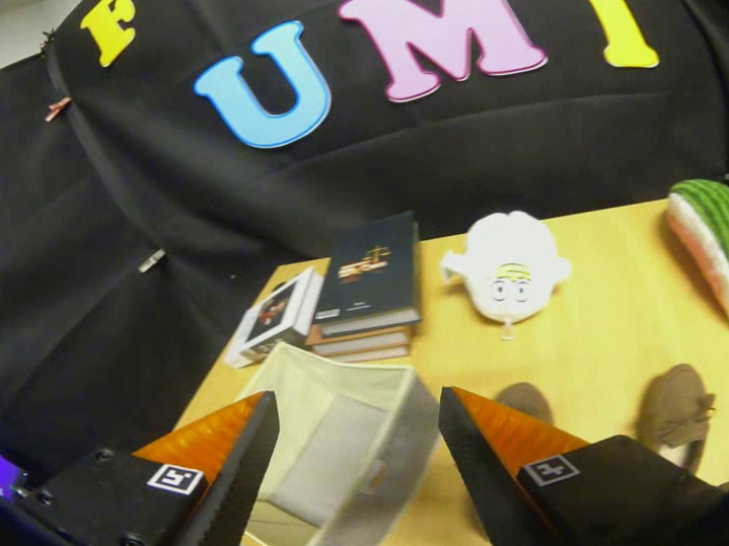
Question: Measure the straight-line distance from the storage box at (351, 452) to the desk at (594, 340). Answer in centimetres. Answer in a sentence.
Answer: The estimated distance from the desk at (594, 340) to the storage box at (351, 452) is 38.1 cm.

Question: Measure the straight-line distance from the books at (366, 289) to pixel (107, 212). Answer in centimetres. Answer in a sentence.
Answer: The estimated distance from pixel (107, 212) to the books at (366, 289) is 95.7 cm.

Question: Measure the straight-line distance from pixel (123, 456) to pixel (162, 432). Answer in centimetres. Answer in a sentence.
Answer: The estimated distance from pixel (162, 432) to pixel (123, 456) is 108.8 cm.

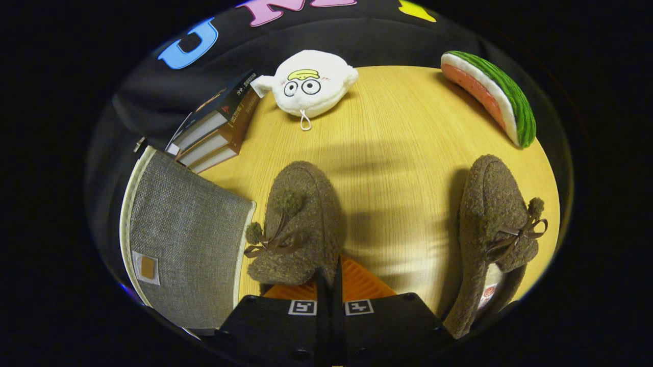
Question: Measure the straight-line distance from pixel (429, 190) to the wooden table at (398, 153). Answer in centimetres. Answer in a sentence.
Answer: The estimated distance from the wooden table at (398, 153) to pixel (429, 190) is 7.2 cm.

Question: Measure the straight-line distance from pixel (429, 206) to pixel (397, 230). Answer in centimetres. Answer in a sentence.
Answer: The estimated distance from pixel (397, 230) to pixel (429, 206) is 5.1 cm.

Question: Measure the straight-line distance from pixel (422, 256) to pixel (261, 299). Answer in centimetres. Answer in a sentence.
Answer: The estimated distance from pixel (261, 299) to pixel (422, 256) is 16.5 cm.

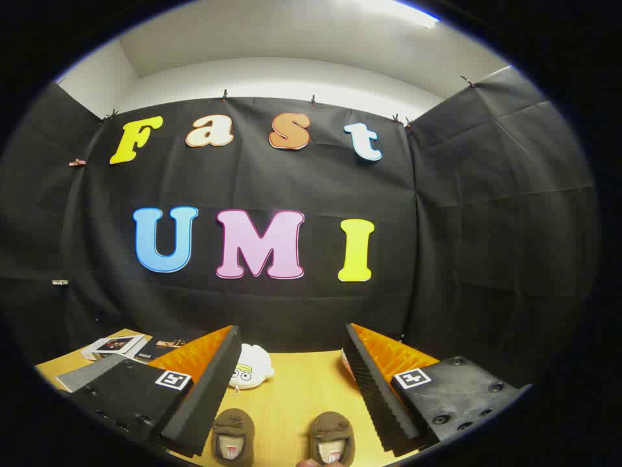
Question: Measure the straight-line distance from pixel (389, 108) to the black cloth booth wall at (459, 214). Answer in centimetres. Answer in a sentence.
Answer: The estimated distance from the black cloth booth wall at (459, 214) to pixel (389, 108) is 103.3 cm.

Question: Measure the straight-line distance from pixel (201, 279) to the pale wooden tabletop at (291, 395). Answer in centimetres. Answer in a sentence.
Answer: The estimated distance from the pale wooden tabletop at (291, 395) to pixel (201, 279) is 61.9 cm.

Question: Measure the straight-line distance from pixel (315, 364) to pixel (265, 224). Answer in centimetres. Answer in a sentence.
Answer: The estimated distance from pixel (265, 224) to pixel (315, 364) is 64.8 cm.

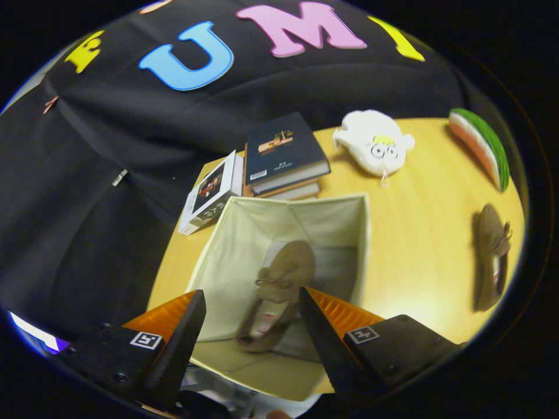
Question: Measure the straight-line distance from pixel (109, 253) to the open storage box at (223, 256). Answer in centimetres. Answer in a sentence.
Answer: The estimated distance from the open storage box at (223, 256) to pixel (109, 253) is 76.3 cm.

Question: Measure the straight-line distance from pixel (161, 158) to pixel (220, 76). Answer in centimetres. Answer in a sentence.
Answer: The estimated distance from pixel (220, 76) to pixel (161, 158) is 51.4 cm.

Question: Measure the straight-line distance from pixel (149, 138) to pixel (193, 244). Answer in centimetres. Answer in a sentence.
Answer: The estimated distance from pixel (193, 244) to pixel (149, 138) is 58.6 cm.

